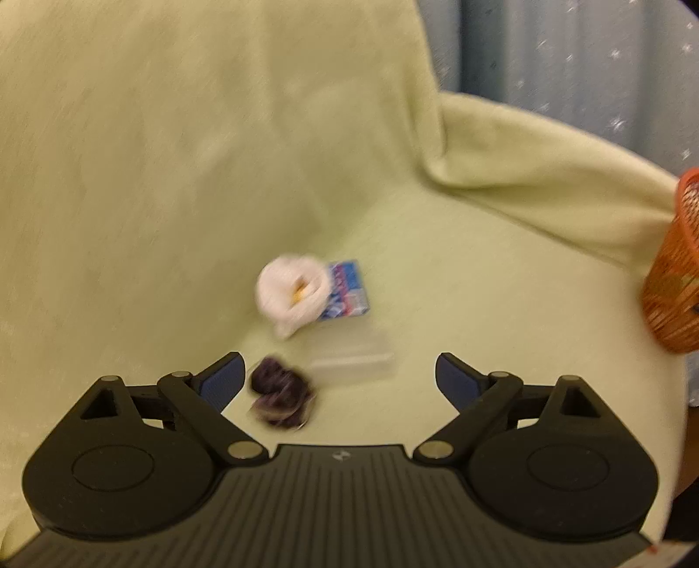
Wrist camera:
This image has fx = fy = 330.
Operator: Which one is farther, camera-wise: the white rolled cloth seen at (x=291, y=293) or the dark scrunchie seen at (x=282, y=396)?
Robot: white rolled cloth
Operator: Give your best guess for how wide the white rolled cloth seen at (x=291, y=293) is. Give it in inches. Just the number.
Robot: 2.9
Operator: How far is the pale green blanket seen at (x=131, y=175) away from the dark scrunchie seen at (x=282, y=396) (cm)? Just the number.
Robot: 19.0
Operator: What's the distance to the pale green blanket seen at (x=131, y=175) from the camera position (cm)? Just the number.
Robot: 17.3
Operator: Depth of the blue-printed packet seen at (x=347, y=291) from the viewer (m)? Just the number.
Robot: 0.321
